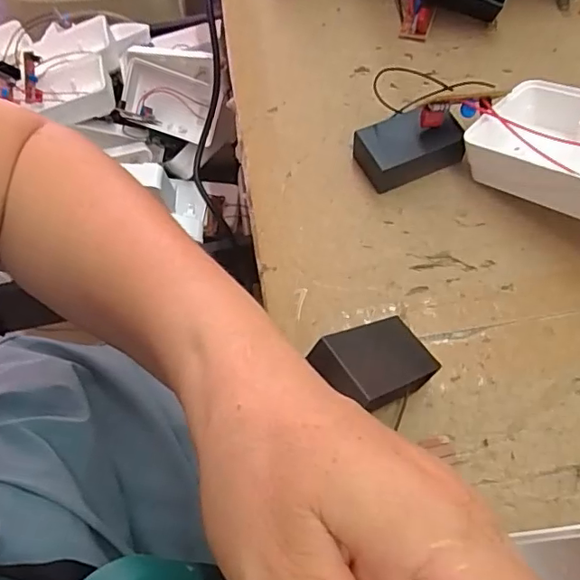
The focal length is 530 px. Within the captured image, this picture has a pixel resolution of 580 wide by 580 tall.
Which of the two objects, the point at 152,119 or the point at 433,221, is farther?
the point at 152,119

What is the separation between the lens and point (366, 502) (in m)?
0.117

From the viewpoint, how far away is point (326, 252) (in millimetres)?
251

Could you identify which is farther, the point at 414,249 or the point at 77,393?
the point at 77,393

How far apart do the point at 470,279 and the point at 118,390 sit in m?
0.269

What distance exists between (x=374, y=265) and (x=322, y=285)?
2.6cm

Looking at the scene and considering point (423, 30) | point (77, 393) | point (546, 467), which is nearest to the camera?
point (546, 467)

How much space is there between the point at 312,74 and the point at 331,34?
0.037 meters

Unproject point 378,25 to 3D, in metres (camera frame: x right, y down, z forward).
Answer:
(0.053, -0.158, 0.322)

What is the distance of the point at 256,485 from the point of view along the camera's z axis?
128 millimetres

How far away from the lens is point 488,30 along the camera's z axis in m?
0.313

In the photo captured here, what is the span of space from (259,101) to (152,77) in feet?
0.868

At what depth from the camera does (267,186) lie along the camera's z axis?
27.3 centimetres

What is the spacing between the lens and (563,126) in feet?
0.831

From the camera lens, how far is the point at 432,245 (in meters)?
0.249

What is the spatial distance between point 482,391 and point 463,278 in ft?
0.176

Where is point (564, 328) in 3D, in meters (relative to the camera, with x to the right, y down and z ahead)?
(0.119, 0.017, 0.225)

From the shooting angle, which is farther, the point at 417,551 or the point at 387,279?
the point at 387,279

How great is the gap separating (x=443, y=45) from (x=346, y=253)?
0.152 metres

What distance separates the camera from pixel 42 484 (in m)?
0.307

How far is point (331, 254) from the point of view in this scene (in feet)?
0.820

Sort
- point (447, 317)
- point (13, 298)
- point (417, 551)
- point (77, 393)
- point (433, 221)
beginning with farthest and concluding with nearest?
point (13, 298), point (77, 393), point (433, 221), point (447, 317), point (417, 551)

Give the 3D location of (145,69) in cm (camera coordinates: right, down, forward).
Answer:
(-13.4, -20.7, 51.3)
